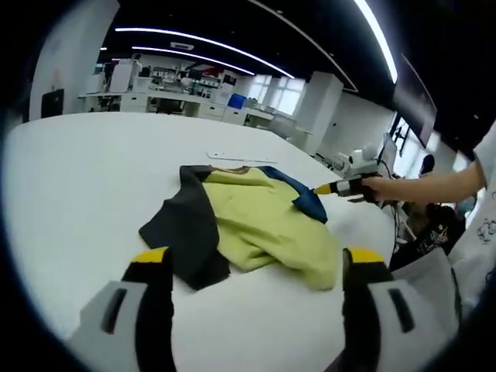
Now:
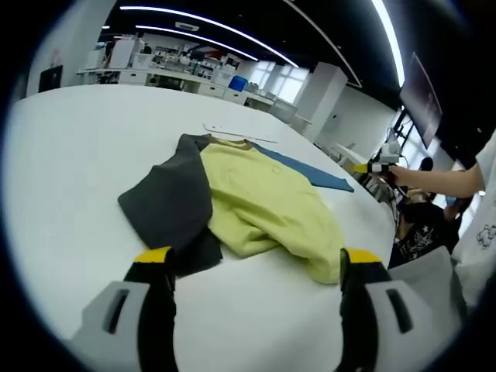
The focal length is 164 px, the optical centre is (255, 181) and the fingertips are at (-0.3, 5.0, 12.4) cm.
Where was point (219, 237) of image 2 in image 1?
[226, 257]
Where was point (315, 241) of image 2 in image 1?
[309, 254]
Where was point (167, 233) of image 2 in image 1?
[184, 256]
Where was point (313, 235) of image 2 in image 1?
[307, 250]
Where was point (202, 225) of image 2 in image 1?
[212, 249]
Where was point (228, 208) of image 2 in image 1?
[232, 232]
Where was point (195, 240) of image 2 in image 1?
[207, 261]
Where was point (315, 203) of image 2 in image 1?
[309, 220]
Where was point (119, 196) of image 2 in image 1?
[140, 229]
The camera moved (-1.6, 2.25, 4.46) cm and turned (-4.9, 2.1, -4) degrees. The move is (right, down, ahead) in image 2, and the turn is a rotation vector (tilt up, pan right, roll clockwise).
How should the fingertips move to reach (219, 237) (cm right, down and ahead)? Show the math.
In image 1: (226, 257)
Lens distortion: small
With the camera's turn undone = (226, 257) rotated by (4.9, -2.1, 4) degrees = (216, 239)
Shift in x = 216 - 219 = -3 px, too small to triangulate
Depth ≈ 18.5 cm
Right of the camera ≈ -4.3 cm
Down from the camera ≈ 6.7 cm
Offset = (right, down, depth) - fingertips = (-4.3, 6.7, 18.5) - (-0.3, 5.0, 12.4) = (-4.0, 1.7, 6.1) cm
Would closing now pinch that exact spot? no
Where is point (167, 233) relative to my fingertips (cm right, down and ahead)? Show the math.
In image 1: (184, 256)
Lens distortion: too large to triangulate
Depth ≈ 15.6 cm
Right of the camera ≈ -9.7 cm
Down from the camera ≈ 5.8 cm
Offset = (right, down, depth) - fingertips = (-9.7, 5.8, 15.6) - (-0.3, 5.0, 12.4) = (-9.4, 0.8, 3.2) cm
Would closing now pinch that exact spot? no
